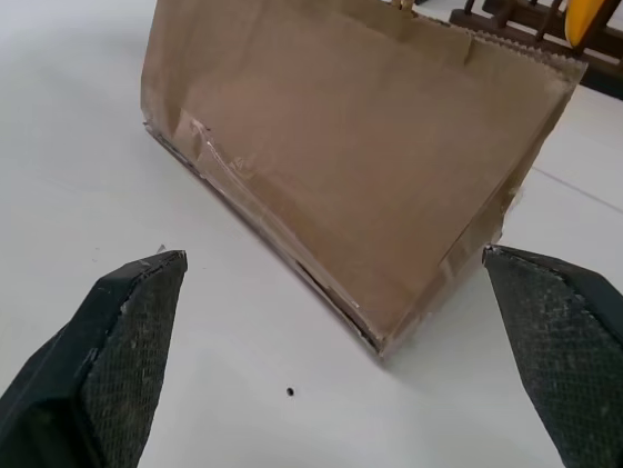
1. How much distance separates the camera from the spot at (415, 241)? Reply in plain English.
The range from the camera to the spot at (415, 241) is 0.160 m.
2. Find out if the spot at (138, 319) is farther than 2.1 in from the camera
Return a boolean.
True
